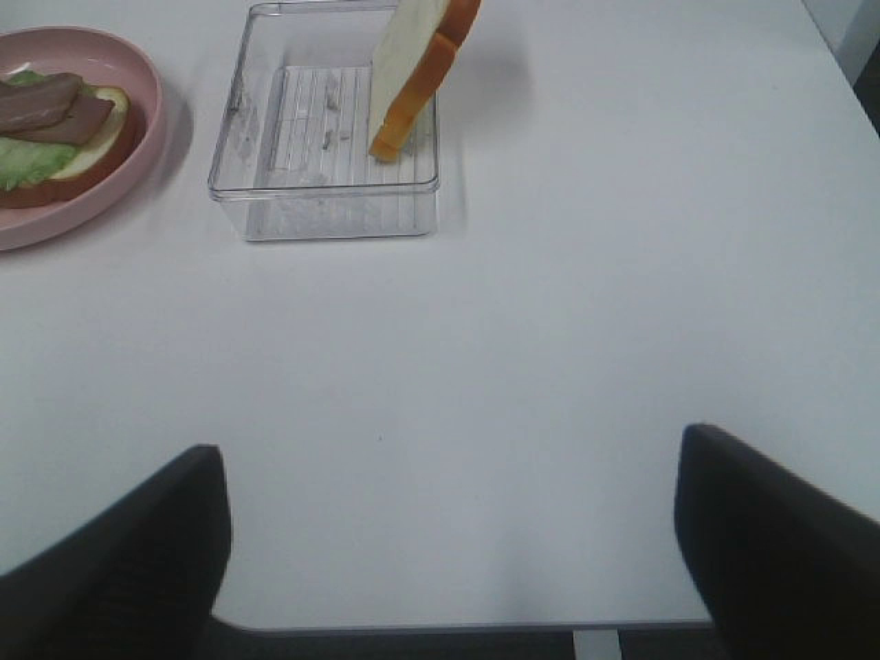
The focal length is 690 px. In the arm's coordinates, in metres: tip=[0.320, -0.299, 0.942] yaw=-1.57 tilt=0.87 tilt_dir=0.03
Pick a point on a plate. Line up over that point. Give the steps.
Plate: pixel (83, 206)
Going straight down, the gripper lands at: (443, 608)
Offset right in the image ≈ -0.219 m
Offset up in the image ≈ 0.227 m
Image right, in the arm's axes = (cos(yaw), sin(yaw)) = (cos(-1.57), sin(-1.57)) = (0.001, -1.000)
Image up, in the arm's axes = (-sin(yaw), cos(yaw)) = (1.000, 0.001)
Move = offset right * image right + offset up * image up = -0.219 * (0.001, -1.000) + 0.227 * (1.000, 0.001) = (0.227, 0.219) m
Target = tip + move = (0.320, -0.299) + (0.227, 0.219) = (0.547, -0.080) m
Distance to move = sqrt(0.227^2 + 0.219^2) = 0.315 m
Lined up to begin with (within 0.02 m)? 0.315 >= 0.02, so no
